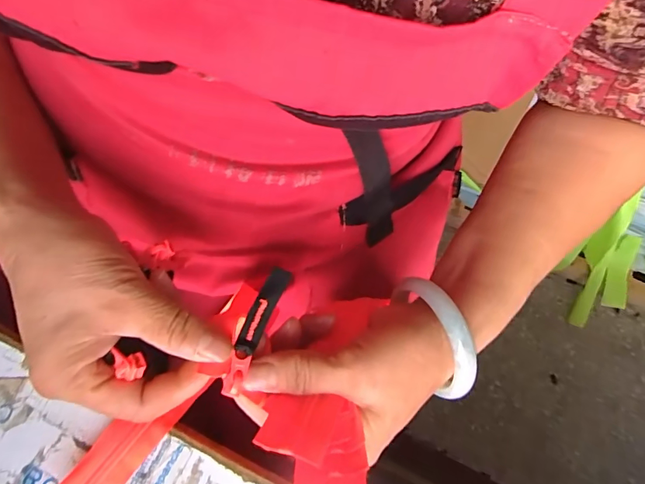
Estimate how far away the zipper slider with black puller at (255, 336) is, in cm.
21.5
